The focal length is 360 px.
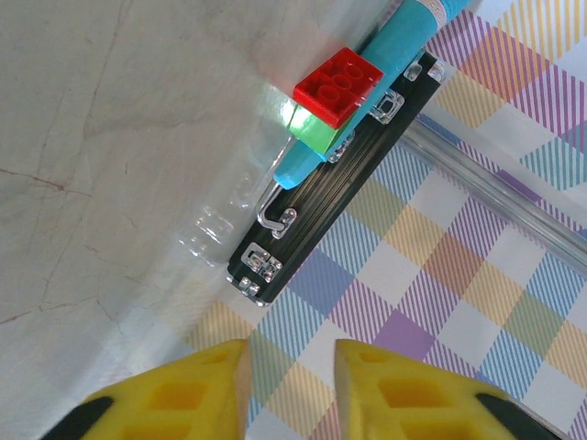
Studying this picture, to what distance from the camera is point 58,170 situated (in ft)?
0.295

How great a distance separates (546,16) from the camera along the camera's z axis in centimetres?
41.0

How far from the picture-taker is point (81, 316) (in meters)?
0.161

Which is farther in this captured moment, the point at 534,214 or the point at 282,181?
the point at 534,214

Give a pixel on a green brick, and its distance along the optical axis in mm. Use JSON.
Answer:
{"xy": [316, 134], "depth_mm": 241}

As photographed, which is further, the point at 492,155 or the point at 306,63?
the point at 492,155

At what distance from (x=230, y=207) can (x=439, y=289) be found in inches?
20.55

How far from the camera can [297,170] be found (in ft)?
0.905

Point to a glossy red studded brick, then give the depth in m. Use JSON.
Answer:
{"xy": [337, 84], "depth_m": 0.227}

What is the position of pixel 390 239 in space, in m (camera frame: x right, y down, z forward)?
(0.189, 0.034, 0.667)

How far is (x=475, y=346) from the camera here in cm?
63.3

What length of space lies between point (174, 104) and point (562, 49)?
50.9 centimetres

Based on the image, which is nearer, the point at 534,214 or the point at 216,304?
the point at 216,304

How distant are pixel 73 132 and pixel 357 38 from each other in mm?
221

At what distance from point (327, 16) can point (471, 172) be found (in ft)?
1.984

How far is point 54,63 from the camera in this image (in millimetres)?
70

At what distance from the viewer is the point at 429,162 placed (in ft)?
2.324

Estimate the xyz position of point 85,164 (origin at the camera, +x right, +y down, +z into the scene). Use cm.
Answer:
(-5.5, -1.5, 9.7)

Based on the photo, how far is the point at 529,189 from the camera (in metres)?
0.648
